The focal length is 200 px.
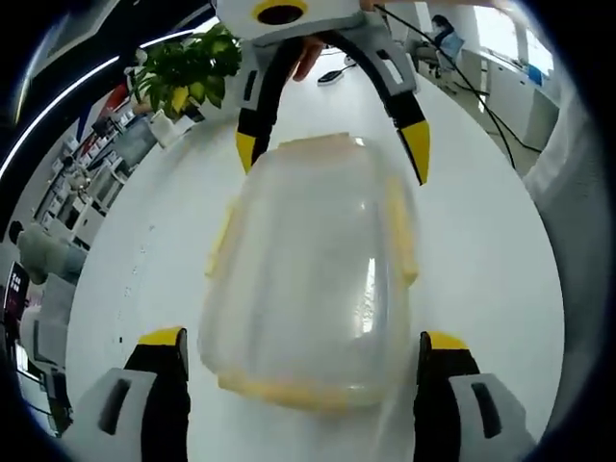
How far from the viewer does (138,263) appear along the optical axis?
0.270 metres

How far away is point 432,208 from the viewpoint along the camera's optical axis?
0.567 ft

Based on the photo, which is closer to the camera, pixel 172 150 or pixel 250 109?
pixel 250 109

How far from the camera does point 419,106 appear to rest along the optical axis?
97mm

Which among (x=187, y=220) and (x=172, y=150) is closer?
(x=187, y=220)

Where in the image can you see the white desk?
[481,222]

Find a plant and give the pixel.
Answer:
(188,77)

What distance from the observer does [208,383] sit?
0.142 meters

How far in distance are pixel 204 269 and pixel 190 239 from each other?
67 mm

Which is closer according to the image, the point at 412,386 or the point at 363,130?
the point at 412,386

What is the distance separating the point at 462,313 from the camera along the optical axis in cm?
11.8

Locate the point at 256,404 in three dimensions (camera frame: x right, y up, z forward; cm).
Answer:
(-4.0, -13.9, 12.5)

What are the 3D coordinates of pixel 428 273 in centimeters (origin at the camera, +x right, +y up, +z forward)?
(10.3, -2.9, 14.4)

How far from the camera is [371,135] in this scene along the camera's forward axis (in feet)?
0.846

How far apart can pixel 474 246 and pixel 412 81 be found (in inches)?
5.86

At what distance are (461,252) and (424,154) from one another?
95 mm

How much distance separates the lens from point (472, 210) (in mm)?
157

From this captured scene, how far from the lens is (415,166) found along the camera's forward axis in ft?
0.407

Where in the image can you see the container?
(314,279)

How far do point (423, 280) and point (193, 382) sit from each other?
9.33 inches
